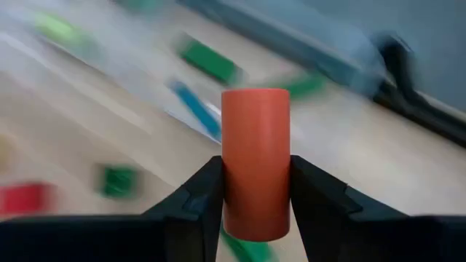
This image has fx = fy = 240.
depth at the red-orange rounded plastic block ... 9.0 cm.
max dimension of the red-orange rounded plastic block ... 5.9 cm.
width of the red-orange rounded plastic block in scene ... 2.7 cm.
